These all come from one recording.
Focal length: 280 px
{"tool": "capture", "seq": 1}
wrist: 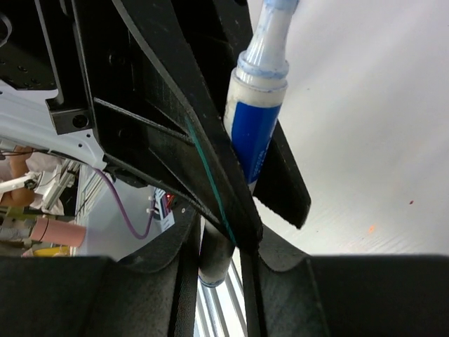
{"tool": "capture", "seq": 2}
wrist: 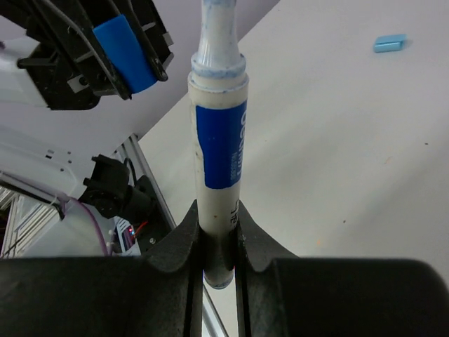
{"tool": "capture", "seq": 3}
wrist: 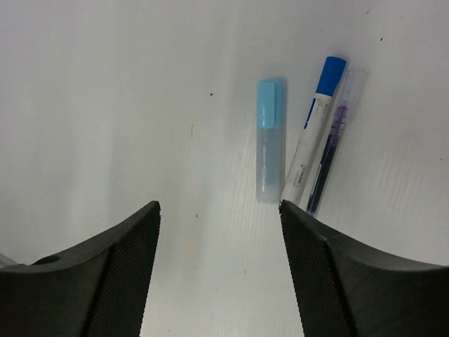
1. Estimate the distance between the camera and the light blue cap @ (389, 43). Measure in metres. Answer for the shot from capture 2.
Approximately 0.423 m.
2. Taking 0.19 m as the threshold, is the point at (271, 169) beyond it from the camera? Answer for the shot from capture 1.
no
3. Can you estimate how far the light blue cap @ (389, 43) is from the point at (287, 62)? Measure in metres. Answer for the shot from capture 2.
Approximately 0.190 m.
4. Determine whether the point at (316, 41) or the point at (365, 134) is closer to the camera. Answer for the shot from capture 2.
the point at (365, 134)
